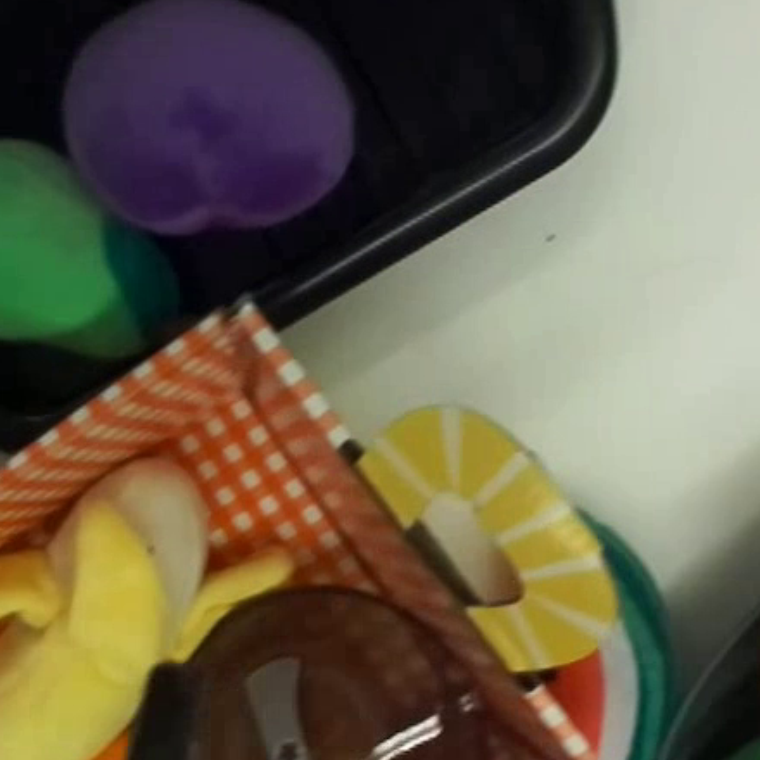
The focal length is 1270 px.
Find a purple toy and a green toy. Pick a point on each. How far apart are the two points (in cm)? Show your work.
Purple toy: at (204, 92), depth ~ 34.6 cm
Green toy: at (37, 273), depth ~ 36.9 cm
Difference across the image ~ 6.7 cm
Depth difference = 36.9 - 34.6 = 2.3 cm
Total distance = sqrt(difference across the image**2 + depth difference**2) = sqrt(6.7**2 + 2.3**2) = 7.1 cm
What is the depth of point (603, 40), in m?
0.373
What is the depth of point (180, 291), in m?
0.404
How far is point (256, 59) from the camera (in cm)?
35.1
